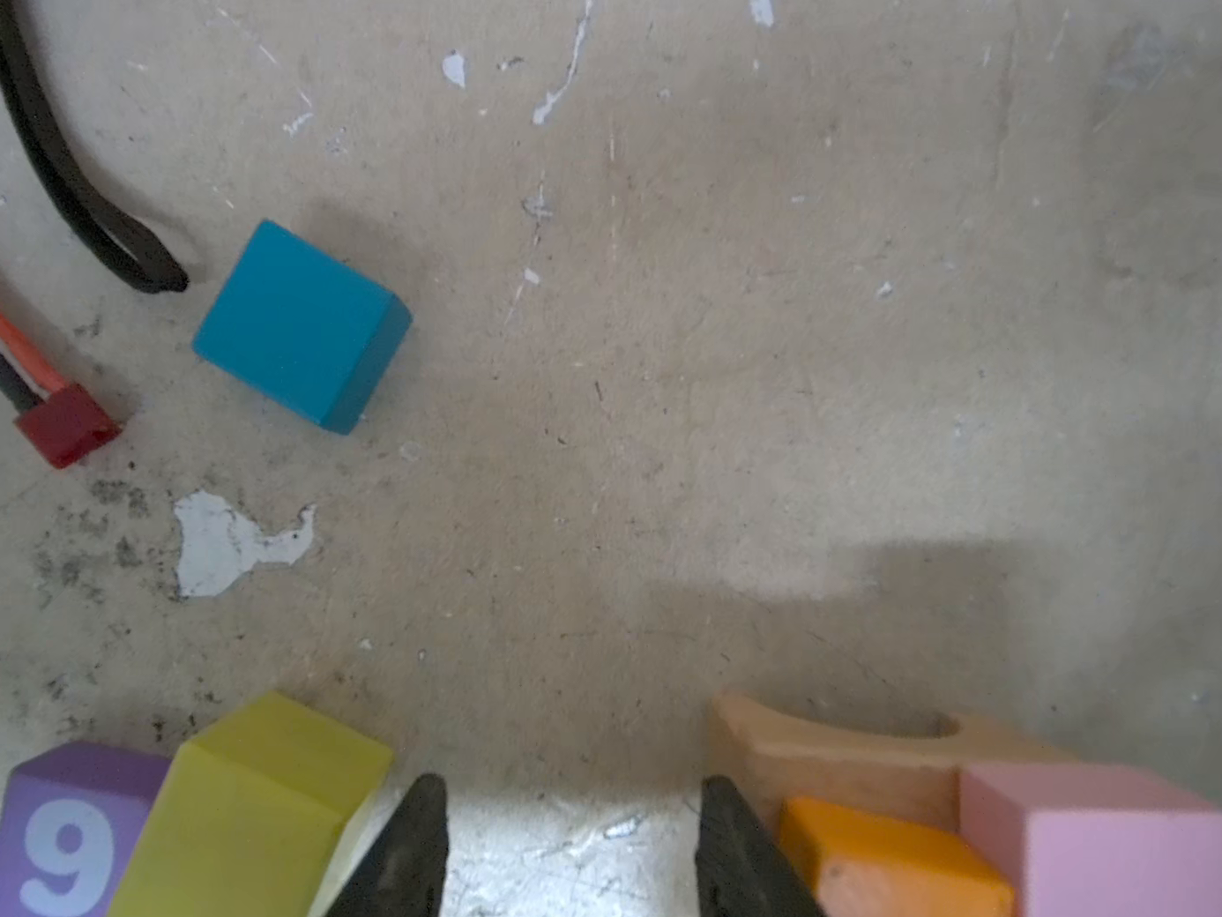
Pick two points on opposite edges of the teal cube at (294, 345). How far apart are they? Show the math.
True size ≈ 2.8 cm
Opposite edges: (266, 395), (341, 264)
Size in the image = sqrt((341 - 266)^2 + (395 - 264)^2) = 151 px
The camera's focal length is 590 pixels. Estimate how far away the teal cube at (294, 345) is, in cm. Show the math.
Distance = focal length * true size / size in the image = 590 * 2.8 / 151 = 10.9 cm
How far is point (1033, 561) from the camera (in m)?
0.129
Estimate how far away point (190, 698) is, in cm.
12.5
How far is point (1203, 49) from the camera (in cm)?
13.7
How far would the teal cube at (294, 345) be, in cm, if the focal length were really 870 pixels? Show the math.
Distance = focal length * true size / size in the image = 870 * 2.8 / 151 = 16.1 cm
